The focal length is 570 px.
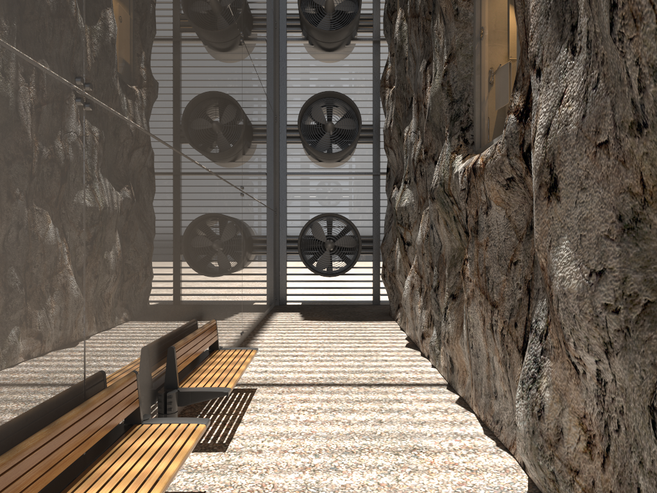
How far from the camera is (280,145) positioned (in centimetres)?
1555

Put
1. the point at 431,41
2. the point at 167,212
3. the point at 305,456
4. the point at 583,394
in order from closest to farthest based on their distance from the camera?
the point at 583,394, the point at 305,456, the point at 167,212, the point at 431,41

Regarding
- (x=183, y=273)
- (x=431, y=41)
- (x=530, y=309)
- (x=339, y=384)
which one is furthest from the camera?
(x=431, y=41)

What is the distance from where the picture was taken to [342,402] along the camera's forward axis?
5.93 metres

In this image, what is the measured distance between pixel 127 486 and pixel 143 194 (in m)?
2.27

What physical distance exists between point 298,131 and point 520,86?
10.3m

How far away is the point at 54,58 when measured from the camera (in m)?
2.96

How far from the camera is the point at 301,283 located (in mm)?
15699

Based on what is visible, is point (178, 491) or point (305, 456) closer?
point (178, 491)

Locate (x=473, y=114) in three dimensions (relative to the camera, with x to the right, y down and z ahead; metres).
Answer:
(1.54, -1.40, 6.03)

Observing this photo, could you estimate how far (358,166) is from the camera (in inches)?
618

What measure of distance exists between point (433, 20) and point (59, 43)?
226 inches

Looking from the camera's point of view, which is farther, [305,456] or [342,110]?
[342,110]

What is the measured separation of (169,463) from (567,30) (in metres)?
3.33

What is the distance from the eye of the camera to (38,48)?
2.80m

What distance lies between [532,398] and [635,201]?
59.4 inches

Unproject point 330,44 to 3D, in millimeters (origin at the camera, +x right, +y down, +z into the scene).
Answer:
(42, -5330, 15028)

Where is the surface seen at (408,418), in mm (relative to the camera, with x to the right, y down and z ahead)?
(758, 1629, 5400)

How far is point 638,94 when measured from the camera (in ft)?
8.23

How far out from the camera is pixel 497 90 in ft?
18.9

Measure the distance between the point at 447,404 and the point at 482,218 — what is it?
2.08 meters

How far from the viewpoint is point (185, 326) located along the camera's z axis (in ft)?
18.6
